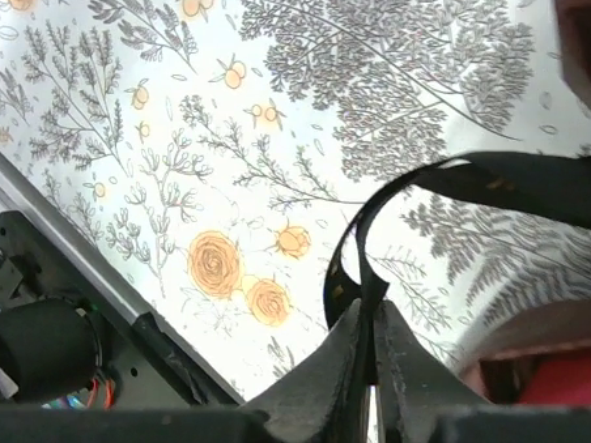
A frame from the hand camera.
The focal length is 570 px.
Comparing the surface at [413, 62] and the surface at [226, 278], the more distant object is the surface at [226, 278].
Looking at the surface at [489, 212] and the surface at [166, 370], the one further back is the surface at [166, 370].
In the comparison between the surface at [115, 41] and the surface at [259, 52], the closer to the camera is the surface at [259, 52].
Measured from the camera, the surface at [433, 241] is 26.2 cm away.
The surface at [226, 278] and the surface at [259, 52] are 12.5 cm apart.
